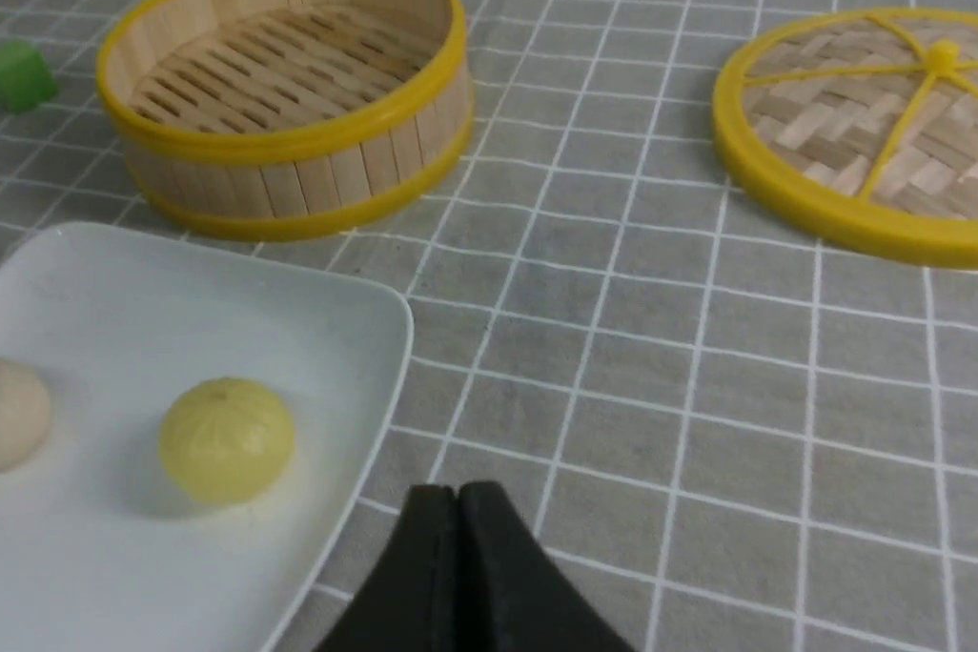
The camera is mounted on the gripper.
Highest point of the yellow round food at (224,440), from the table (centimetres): 4.3
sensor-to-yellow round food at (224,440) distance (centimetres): 34.4
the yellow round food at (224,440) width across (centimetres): 5.3
